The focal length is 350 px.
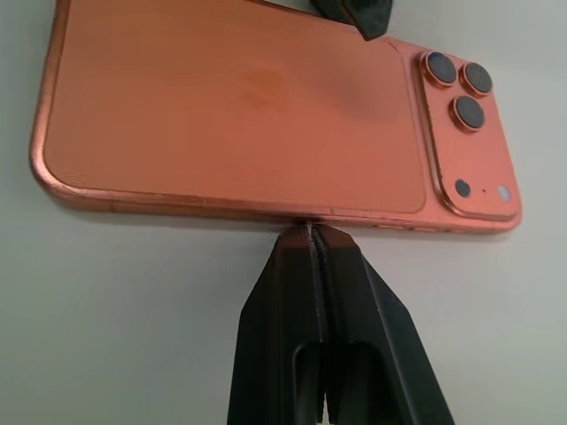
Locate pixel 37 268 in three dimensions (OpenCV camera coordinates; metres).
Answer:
(-0.057, 0.013, 0.082)

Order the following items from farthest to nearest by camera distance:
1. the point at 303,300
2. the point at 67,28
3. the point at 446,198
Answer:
the point at 446,198 > the point at 67,28 > the point at 303,300

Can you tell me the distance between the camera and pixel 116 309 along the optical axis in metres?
0.085

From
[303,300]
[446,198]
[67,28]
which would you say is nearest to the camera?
[303,300]

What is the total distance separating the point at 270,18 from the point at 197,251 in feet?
0.244

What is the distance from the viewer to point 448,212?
11.9 cm

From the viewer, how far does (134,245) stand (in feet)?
0.292

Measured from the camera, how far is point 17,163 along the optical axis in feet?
0.279

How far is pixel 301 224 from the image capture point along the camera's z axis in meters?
0.098

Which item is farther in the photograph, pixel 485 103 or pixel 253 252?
pixel 485 103

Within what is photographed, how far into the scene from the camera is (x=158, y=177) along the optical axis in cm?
8.5

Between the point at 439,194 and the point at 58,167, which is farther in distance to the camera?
the point at 439,194

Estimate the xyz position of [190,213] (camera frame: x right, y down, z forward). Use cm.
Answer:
(-2.3, 0.0, 9.1)

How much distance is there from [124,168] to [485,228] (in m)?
0.121

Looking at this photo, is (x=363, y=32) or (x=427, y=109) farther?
(x=427, y=109)

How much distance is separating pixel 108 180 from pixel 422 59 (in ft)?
0.390

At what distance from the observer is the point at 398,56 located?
0.130 m

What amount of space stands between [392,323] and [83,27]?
0.099m

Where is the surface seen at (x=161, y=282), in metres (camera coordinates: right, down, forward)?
(-0.030, 0.018, 0.089)

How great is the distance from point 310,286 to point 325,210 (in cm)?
3.5

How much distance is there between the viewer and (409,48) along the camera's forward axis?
135mm

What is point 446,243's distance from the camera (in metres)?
0.126
